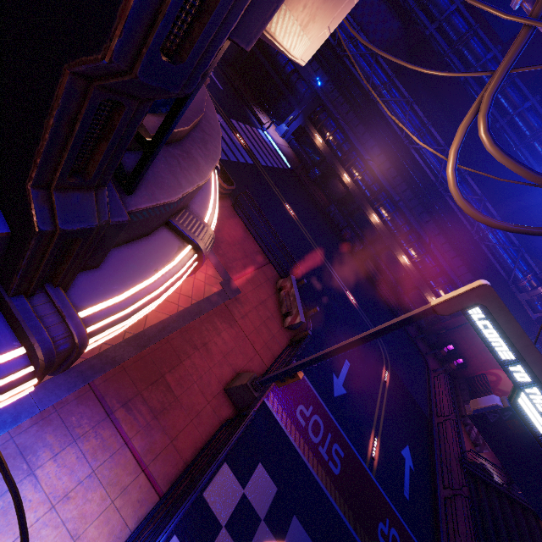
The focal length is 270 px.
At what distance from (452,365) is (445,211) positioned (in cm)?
1502

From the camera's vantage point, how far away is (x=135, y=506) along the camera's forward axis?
5543 millimetres

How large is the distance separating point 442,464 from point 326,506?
11.3 meters

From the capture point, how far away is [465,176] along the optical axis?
22.2m

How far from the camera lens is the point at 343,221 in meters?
25.6

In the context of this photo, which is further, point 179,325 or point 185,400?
point 179,325

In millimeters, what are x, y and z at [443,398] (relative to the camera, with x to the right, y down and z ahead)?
(14219, 10516, 22359)

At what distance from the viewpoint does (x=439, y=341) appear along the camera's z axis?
27.4 meters

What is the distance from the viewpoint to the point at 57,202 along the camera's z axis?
4.85 ft

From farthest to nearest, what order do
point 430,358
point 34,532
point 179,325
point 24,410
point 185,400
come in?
point 430,358
point 179,325
point 185,400
point 24,410
point 34,532

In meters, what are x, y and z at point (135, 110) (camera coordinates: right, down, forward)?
(-0.67, -0.80, 1.35)

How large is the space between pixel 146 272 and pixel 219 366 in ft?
21.2

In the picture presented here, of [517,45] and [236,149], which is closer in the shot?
[517,45]

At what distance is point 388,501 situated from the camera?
11336 mm

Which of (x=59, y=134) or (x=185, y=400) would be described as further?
(x=185, y=400)

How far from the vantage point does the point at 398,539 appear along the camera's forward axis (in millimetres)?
10609

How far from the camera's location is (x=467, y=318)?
201 inches

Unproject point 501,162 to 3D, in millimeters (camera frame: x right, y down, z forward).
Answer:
(4830, -2278, 5672)

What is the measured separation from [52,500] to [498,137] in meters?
52.9

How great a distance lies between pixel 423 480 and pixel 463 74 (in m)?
17.6

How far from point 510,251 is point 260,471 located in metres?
26.3

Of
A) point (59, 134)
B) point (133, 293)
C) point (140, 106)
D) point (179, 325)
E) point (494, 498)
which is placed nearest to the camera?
point (59, 134)

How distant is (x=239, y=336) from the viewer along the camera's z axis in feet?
32.6
